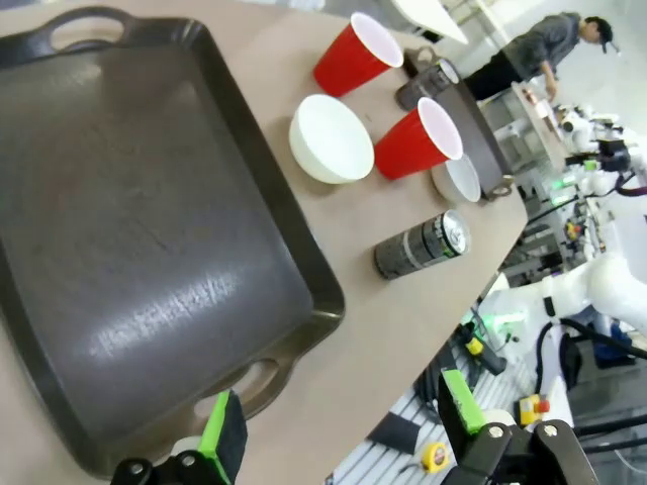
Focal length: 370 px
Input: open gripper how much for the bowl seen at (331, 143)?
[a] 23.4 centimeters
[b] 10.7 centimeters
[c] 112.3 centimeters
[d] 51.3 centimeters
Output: [b]
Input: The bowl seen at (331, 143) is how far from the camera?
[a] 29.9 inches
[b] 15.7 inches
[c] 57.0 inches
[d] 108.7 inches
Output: [b]
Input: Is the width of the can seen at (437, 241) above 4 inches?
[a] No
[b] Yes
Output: [a]
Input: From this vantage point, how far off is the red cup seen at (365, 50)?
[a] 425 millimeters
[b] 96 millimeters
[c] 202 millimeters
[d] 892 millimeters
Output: [a]
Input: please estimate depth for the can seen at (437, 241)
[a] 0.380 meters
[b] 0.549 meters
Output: [a]
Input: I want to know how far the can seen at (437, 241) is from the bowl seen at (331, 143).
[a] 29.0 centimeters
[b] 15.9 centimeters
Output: [b]
